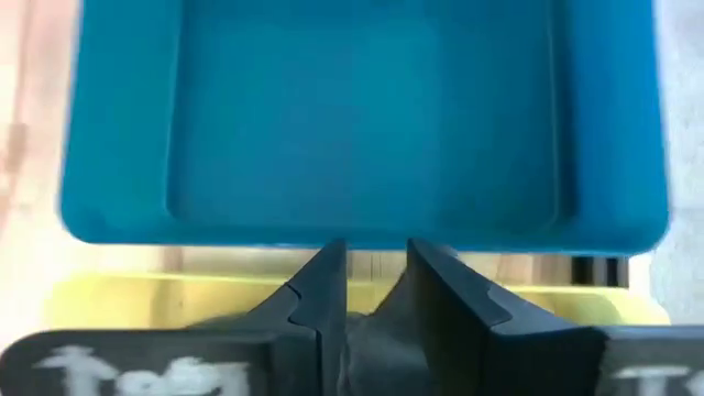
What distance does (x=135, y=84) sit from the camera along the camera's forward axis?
194mm

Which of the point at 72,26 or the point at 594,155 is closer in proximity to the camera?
the point at 594,155

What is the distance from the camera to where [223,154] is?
8.71 inches

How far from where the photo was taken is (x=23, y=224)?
0.22 meters

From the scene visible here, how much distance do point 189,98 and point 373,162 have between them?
12.4cm

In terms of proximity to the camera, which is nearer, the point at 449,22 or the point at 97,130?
the point at 97,130

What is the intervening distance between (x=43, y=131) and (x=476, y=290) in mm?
280

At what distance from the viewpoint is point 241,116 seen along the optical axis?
0.22 meters

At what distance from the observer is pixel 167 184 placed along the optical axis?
218 millimetres

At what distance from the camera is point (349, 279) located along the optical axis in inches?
8.09

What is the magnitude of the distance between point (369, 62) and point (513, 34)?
0.09m

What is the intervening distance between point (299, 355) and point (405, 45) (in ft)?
0.72

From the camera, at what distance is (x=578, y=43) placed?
0.20m

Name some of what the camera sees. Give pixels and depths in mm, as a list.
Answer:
- blue bin [362,111]: 222 mm

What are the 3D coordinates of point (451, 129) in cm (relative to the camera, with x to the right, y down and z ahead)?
(6.1, -4.3, 21.9)

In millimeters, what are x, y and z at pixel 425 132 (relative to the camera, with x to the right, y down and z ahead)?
(45, -41, 219)

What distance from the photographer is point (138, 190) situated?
197mm
